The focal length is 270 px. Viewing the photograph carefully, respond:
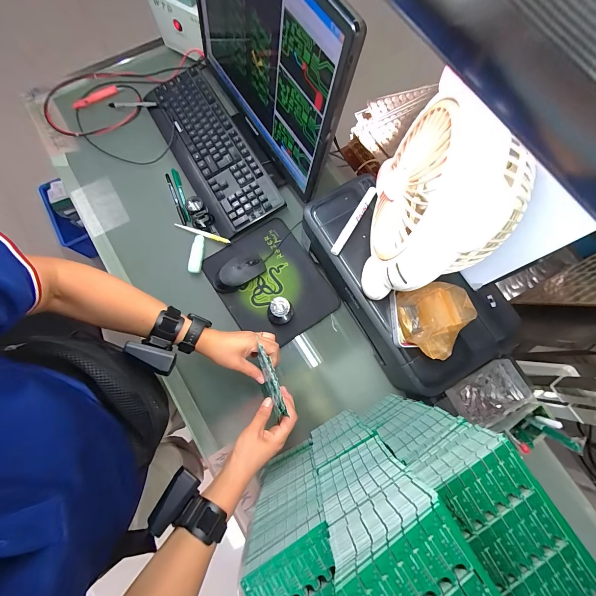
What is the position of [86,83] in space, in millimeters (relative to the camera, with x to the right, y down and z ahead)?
(-559, -567, 726)

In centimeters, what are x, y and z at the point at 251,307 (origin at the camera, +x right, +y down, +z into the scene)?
(-9.9, 2.0, 58.5)

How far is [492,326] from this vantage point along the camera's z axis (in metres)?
0.46

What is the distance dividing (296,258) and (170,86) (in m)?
0.54

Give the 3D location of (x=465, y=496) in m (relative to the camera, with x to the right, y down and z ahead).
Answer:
(0.144, 0.171, 0.236)

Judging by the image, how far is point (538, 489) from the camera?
0.788ft

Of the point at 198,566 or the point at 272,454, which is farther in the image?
the point at 272,454

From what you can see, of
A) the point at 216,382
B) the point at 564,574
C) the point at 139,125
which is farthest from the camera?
the point at 139,125

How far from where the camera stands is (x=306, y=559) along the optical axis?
0.815ft

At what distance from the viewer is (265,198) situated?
0.61m

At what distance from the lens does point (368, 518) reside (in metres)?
0.22

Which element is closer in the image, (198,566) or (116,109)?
(198,566)

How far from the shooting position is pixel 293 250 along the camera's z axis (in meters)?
0.63

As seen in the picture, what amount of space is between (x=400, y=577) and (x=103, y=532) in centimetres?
28.1

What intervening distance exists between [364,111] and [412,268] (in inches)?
48.67

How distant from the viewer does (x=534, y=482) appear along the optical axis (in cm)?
24.2

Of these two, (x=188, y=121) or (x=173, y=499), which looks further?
(x=188, y=121)

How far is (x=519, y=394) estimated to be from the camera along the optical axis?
0.44 metres

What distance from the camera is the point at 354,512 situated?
238 mm

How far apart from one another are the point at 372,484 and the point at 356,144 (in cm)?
129.4

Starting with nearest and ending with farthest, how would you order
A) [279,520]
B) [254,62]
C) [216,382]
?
1. [279,520]
2. [254,62]
3. [216,382]

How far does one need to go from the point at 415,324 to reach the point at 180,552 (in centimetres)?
43.6

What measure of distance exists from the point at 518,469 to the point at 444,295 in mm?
242
